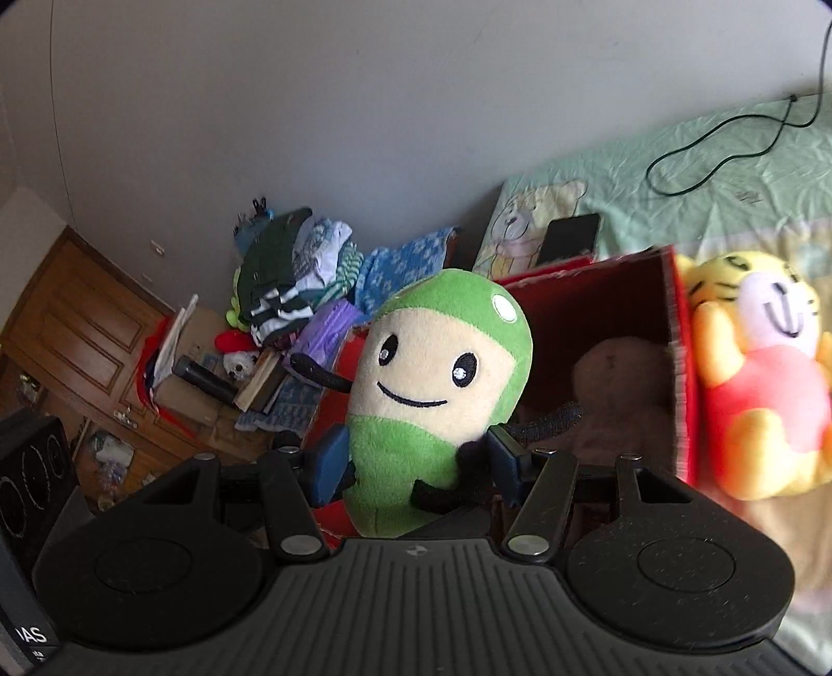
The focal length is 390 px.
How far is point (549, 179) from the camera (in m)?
0.525
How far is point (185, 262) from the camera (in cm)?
142.5
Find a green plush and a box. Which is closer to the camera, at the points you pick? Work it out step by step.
Green plush: pixel (446, 358), depth ≈ 12.7 cm
Box: pixel (177, 395), depth ≈ 100.7 cm
Comparison: 12.7 < 100.7
Closer to the camera: green plush
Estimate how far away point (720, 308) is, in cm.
16.8
